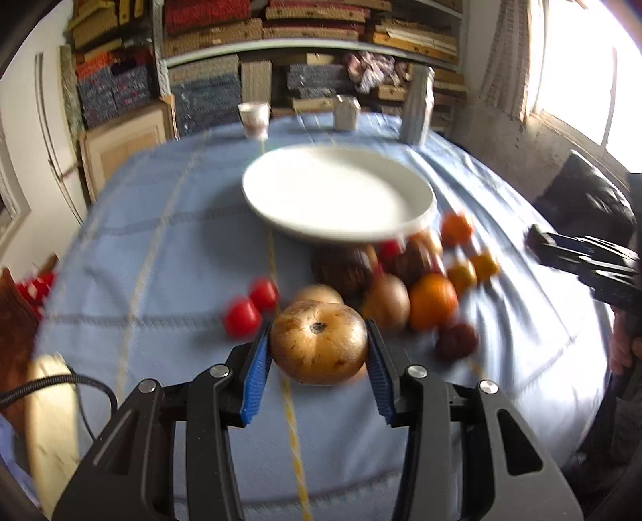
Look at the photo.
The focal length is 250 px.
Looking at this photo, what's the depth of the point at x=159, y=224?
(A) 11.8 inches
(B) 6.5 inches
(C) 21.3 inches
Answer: A
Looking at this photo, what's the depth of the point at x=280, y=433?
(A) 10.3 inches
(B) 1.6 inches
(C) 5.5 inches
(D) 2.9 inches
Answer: C
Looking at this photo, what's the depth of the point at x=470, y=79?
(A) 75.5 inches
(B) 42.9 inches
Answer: B
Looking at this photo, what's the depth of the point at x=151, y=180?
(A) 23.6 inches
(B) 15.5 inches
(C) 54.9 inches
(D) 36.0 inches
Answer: B
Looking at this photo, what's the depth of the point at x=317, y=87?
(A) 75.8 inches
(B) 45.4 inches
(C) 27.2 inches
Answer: B
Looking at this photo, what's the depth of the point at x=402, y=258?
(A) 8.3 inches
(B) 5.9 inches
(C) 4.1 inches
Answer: A
